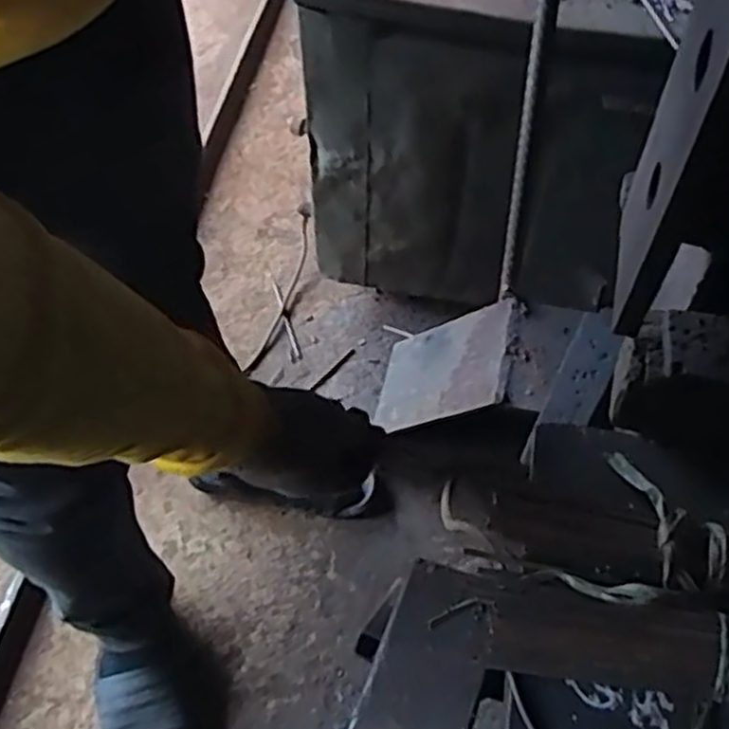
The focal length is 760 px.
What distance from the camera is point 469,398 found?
89.3 centimetres

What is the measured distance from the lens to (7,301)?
0.301m

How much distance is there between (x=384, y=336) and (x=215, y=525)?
0.384 m

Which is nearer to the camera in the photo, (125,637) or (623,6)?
(623,6)

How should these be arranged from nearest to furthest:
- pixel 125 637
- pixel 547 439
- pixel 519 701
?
pixel 519 701 → pixel 547 439 → pixel 125 637

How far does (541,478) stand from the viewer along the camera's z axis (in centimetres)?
62.3

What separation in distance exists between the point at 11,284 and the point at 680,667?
1.655 feet

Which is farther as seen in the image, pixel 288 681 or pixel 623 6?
pixel 288 681

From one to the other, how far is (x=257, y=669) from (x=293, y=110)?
104.6cm

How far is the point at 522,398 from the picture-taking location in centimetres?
86.0

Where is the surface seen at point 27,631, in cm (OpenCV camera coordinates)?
(-41.0, 32.9, 97.7)

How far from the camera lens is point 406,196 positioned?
1.016 meters

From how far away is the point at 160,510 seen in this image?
1.065 meters

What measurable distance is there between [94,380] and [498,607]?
344mm

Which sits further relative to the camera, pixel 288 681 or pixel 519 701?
pixel 288 681

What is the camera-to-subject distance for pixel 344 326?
4.027 feet

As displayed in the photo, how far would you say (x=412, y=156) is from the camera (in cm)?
96.2

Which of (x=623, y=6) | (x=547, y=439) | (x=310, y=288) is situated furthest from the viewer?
(x=310, y=288)

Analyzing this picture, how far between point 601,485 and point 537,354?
0.948ft

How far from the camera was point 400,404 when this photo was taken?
0.994 m

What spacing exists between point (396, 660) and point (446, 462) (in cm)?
41.6

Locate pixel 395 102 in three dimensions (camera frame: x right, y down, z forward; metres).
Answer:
(0.039, -0.310, 0.904)

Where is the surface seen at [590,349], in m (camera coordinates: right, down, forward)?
(0.261, -0.017, 0.855)
